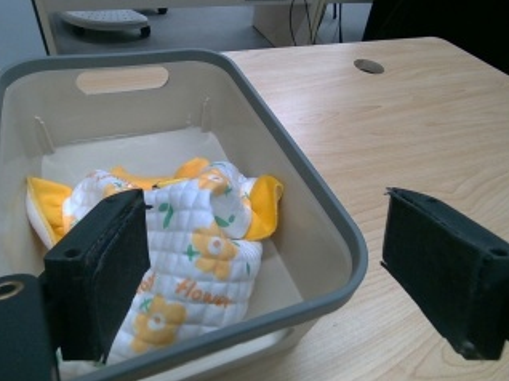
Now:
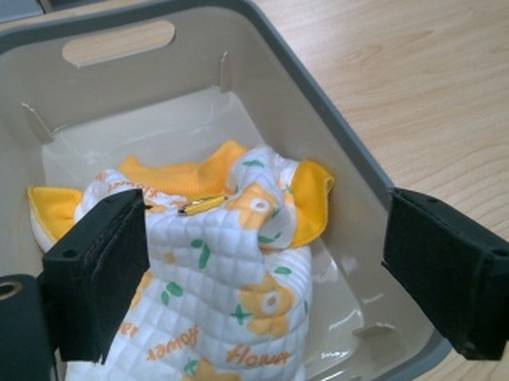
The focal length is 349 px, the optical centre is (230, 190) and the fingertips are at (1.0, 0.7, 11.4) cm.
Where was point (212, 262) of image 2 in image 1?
[174, 218]
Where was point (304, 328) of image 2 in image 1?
[247, 290]
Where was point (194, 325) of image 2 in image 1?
[153, 273]
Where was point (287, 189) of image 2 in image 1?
[245, 196]
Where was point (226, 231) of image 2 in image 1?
[187, 192]
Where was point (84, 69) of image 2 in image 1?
[91, 97]
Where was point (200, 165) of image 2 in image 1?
[176, 171]
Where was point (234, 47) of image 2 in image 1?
[214, 94]
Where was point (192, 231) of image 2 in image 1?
[161, 196]
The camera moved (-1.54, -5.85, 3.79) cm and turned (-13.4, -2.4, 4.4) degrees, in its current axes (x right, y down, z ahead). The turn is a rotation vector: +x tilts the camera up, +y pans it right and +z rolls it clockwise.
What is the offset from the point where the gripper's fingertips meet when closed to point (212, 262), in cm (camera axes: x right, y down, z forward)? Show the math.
Same point in image 1: (174, 218)
Lens distortion: small
Corrected for the turn = (174, 218) rotated by (13.4, 2.4, -4.4) degrees = (188, 140)
Disparity in y = 140 - 262 = -122 px
Pixels from centre = 140 - 190 = -50 px
Depth = (focal length * move down - pixels from centre * move ahead) / disparity = (349 * (-5.85) - (-50) * 3.79) / (-122) = (-2041.65 - (-189.5)) / (-122) = -1852.15 / (-122) = 15.2 cm
Right of the camera = (x - centre x) * depth / focal length = (212 - 230) * 15.2 / 349 = -0.8 cm
Down from the camera = (y - centre y) * depth / focal length = (262 - 190) * 15.2 / 349 = 3.1 cm
Offset = (right, down, depth) - fingertips = (-0.8, 3.1, 15.2) - (1.0, 0.7, 11.4) = (-1.8, 2.4, 3.8) cm
If I closed now, would that point be between the fingertips? no
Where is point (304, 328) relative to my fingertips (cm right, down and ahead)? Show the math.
Same point in image 1: (247, 290)
Lens distortion: small
Corrected for the turn = (247, 290) rotated by (13.4, 2.4, -4.4) degrees = (265, 204)
Disparity in y = 204 - 328 = -124 px
Pixels from centre = 204 - 190 = 14 px
Depth = (focal length * move down - pixels from centre * move ahead) / disparity = (349 * (-5.85) - 14 * 3.79) / (-124) = (-2041.65 - 53.06) / (-124) = -2094.71 / (-124) = 16.9 cm
Right of the camera = (x - centre x) * depth / focal length = (304 - 230) * 16.9 / 349 = 3.6 cm
Down from the camera = (y - centre y) * depth / focal length = (328 - 190) * 16.9 / 349 = 6.7 cm
Offset = (right, down, depth) - fingertips = (3.6, 6.7, 16.9) - (1.0, 0.7, 11.4) = (2.6, 6.0, 5.5) cm
If I closed now, would that point be between the fingertips? no
